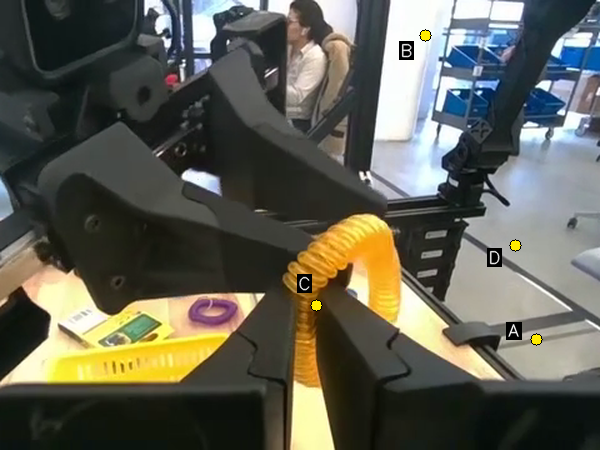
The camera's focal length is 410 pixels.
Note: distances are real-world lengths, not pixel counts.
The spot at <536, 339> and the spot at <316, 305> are 2.06 m apart.
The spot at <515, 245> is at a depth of 2.62 m.
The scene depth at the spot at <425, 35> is 3.83 m.
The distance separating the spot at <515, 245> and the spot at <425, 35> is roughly 2.24 m.
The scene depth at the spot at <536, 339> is 1.82 m.
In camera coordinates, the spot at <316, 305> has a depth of 0.10 m.
